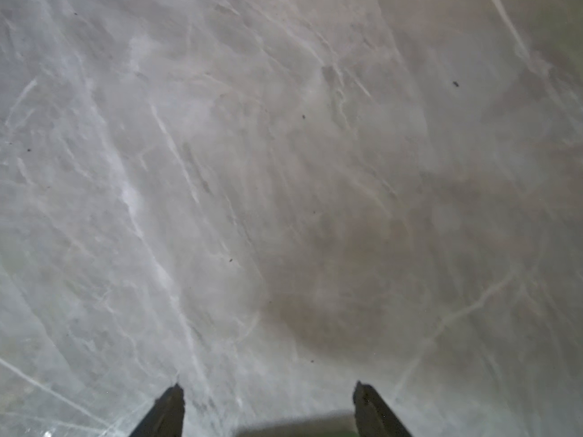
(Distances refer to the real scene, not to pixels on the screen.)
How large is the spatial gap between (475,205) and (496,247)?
2.0cm

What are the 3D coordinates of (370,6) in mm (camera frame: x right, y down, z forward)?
(39, -100, 160)

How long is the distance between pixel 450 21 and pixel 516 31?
0.031 m

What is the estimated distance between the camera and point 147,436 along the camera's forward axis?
0.068m

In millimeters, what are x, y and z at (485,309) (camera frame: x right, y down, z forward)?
(85, 38, 140)

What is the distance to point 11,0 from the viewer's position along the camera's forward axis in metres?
0.155

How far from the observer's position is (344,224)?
144 mm

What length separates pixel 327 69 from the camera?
15.4cm

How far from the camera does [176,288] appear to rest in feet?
0.449

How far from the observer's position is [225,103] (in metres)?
0.150

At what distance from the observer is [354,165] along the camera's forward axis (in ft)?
0.485

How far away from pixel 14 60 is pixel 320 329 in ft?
0.666

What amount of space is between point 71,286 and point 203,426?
0.088m

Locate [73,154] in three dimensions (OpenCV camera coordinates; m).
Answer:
(-0.110, -0.030, 0.144)

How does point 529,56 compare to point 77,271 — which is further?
point 529,56

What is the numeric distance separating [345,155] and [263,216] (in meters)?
0.048

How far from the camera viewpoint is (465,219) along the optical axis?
5.74 inches

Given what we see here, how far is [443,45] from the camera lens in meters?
0.158

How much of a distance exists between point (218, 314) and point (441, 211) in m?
0.112
